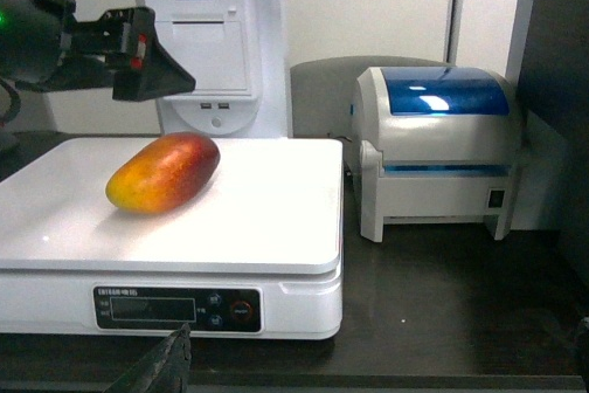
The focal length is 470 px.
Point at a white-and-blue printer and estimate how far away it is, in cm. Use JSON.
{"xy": [436, 150], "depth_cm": 48.8}
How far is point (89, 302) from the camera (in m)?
0.37
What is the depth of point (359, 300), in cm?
45.7
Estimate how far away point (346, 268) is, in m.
0.50
